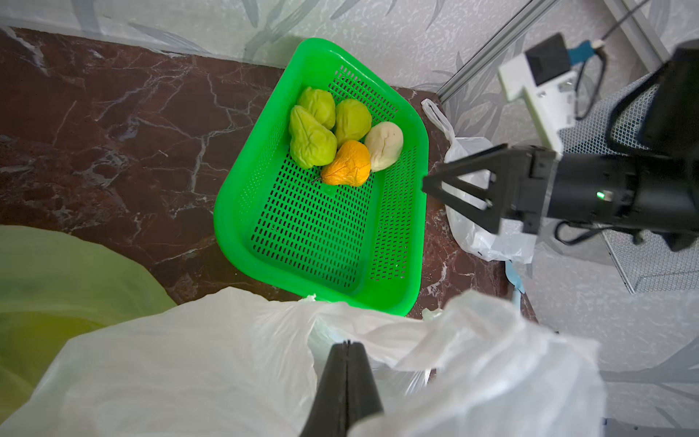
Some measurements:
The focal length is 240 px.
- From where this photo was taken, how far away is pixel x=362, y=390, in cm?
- 6.9 centimeters from the camera.
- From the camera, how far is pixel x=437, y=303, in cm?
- Roughly 47.9 centimeters.
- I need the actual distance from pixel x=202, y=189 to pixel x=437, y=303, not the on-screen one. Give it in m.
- Estimated: 0.442 meters.
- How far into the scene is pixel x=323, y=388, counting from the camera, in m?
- Roughly 0.071 meters.
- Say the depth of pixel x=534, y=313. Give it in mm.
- Around 709 millimeters.
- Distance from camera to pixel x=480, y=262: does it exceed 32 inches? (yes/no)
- no
